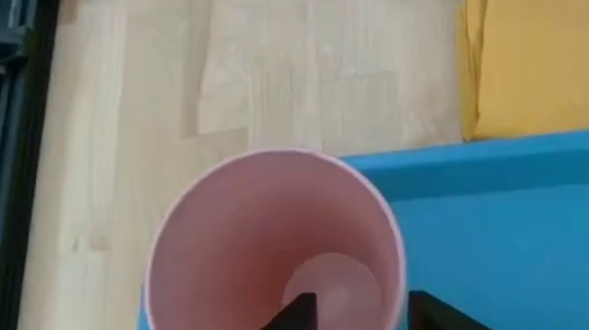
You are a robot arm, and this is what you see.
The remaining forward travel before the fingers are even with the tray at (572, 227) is 9.8 centimetres.
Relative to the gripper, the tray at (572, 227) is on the right.
